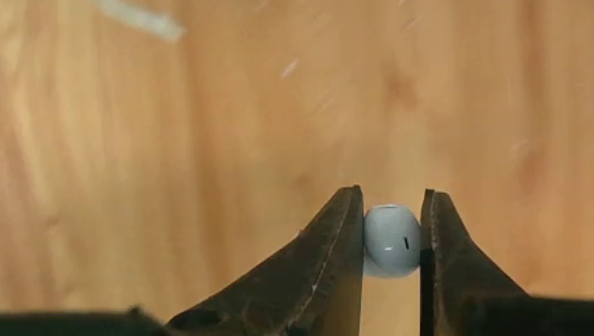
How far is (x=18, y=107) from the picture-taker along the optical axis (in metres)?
0.212

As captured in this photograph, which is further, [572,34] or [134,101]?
[572,34]

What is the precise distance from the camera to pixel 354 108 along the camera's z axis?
23.5 centimetres

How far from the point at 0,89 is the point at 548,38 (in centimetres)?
20.7

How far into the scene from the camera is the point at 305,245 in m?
0.107

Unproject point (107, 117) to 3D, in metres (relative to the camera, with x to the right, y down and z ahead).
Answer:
(-0.062, -0.018, 0.218)

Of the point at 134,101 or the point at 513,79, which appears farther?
the point at 513,79

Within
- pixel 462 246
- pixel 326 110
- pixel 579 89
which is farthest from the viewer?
pixel 579 89

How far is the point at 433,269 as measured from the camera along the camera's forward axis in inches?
3.60

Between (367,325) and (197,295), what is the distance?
0.071 meters

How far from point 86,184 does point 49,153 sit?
1.5 centimetres

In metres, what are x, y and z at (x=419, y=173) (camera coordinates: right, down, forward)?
(0.051, 0.002, 0.246)

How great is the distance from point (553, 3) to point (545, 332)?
0.246m

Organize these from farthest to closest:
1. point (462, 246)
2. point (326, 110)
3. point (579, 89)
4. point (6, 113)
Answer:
point (579, 89) > point (326, 110) > point (6, 113) > point (462, 246)

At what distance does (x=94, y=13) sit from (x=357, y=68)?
0.302 ft

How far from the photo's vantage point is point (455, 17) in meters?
0.235

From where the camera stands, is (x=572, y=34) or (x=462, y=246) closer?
(x=462, y=246)

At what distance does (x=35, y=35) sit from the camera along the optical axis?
0.208 metres

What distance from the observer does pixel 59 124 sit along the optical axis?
0.708ft

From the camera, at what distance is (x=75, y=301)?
0.230 meters

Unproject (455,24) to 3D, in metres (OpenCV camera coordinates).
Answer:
(0.065, -0.058, 0.235)

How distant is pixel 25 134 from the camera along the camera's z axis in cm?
21.4

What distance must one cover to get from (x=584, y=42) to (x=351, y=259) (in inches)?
7.12
